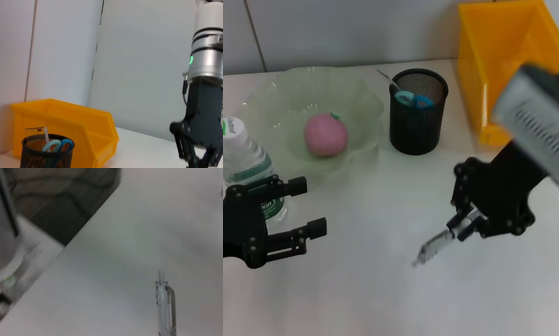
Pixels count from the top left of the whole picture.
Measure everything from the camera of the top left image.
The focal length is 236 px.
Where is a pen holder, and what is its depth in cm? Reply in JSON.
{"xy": [46, 162], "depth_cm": 35.7}
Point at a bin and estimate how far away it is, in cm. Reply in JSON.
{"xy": [71, 128], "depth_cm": 47.4}
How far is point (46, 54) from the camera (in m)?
0.633
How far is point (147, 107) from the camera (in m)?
0.899
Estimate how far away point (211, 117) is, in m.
0.366
